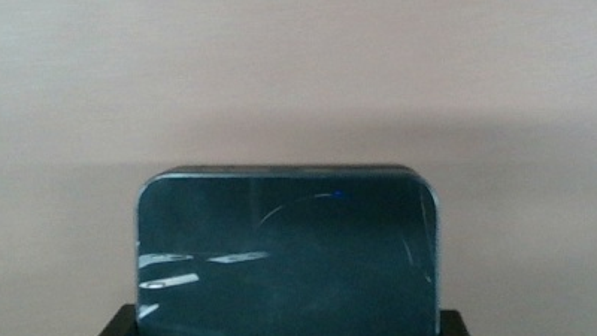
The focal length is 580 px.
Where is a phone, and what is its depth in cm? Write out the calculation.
Position in the image: (288, 305)
Endpoints: (139, 321), (438, 321)
Size in the image = 438 - 139 = 299 px
True size ≈ 7.4 cm
Depth = focal length * true size / size in the image = 580 * 7.4 / 299 = 14.4 cm
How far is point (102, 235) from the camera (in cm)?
20.4
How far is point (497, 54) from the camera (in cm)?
21.2
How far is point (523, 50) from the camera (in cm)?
21.3
